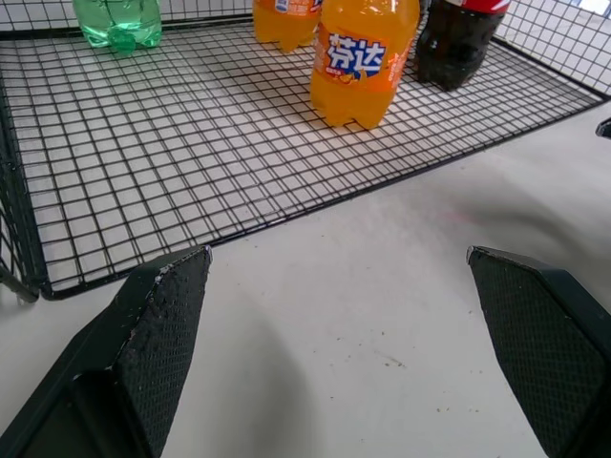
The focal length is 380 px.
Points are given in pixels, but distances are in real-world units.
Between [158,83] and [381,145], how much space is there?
0.175 meters

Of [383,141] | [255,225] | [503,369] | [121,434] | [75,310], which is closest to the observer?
[121,434]

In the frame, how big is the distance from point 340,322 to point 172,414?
0.102 metres

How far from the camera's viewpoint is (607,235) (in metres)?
0.234

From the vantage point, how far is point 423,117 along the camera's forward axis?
304mm

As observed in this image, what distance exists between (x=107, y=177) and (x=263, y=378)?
145mm

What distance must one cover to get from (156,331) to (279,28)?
0.329m

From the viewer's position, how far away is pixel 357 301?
177mm

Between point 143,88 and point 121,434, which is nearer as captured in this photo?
point 121,434

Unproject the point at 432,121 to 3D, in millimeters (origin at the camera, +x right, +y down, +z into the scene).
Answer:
(102, -88, 302)

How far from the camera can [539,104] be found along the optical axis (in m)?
0.346

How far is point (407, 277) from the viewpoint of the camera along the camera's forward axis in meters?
0.191

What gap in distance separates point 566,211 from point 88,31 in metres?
0.379

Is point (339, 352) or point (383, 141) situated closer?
point (339, 352)

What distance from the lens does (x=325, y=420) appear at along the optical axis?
0.454 feet

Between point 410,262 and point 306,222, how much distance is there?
59 millimetres

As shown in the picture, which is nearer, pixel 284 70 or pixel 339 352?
pixel 339 352

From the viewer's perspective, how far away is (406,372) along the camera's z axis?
0.511 ft

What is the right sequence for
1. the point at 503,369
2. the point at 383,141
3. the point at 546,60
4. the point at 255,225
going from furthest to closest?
the point at 546,60
the point at 383,141
the point at 255,225
the point at 503,369

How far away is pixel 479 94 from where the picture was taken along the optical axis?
344 millimetres

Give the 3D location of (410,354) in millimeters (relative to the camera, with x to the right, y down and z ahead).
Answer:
(45, 53, 162)

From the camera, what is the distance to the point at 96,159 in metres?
0.220

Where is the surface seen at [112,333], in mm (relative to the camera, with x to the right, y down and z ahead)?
(-32, 17, 61)
